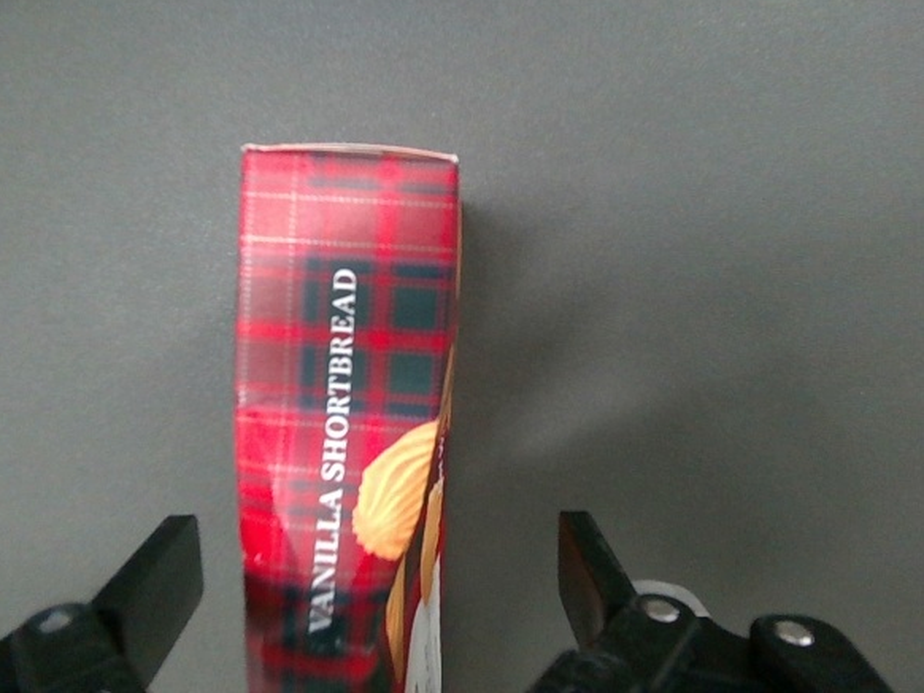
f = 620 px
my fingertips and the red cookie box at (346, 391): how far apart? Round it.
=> 7 centimetres in a straight line.
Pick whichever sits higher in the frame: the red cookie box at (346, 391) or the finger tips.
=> In the frame, the red cookie box at (346, 391) appears higher than the finger tips.
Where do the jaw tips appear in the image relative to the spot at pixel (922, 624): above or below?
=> In the image, the jaw tips are above the spot at pixel (922, 624).
